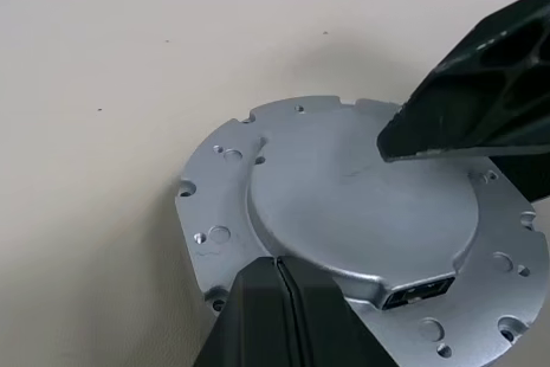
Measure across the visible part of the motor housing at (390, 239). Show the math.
Physical size ~ 9.3 cm
Opposite edges: (189, 160), (543, 299)
Size in pixels = sqrt((543 - 189)**2 + (299 - 160)**2) = 380 px
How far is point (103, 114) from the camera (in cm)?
17.5
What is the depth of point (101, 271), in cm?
13.4
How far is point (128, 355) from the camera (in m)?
0.121
